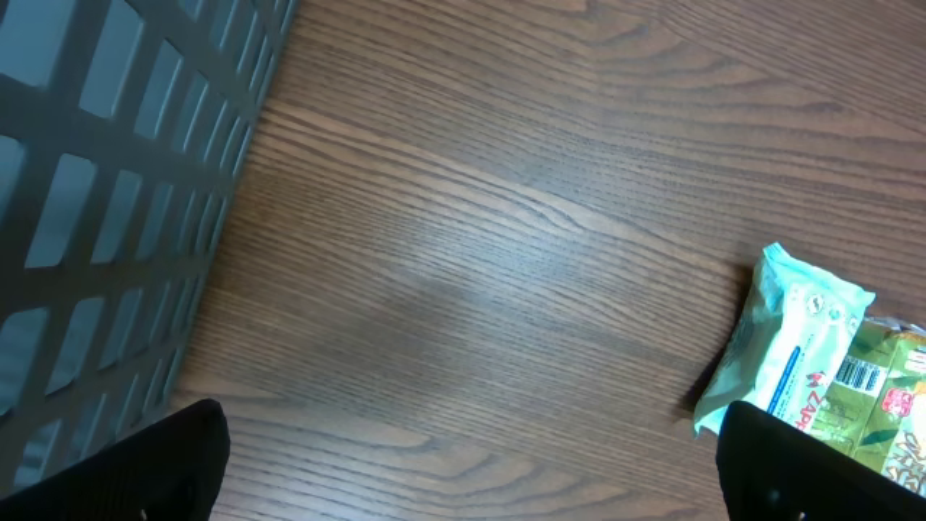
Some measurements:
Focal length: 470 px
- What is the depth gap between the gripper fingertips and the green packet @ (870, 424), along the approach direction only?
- Approximately 14.6 cm
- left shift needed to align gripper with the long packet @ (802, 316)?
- No
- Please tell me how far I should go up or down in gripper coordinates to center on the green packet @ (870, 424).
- 14.6 cm down
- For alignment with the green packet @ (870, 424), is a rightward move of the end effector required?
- Yes
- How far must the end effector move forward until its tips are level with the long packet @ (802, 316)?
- Approximately 16.1 cm
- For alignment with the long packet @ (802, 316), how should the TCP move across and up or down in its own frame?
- 19.8 cm right, then 7.7 cm down
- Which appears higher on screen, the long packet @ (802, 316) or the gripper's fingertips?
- The long packet @ (802, 316)
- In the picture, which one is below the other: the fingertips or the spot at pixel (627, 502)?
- The spot at pixel (627, 502)
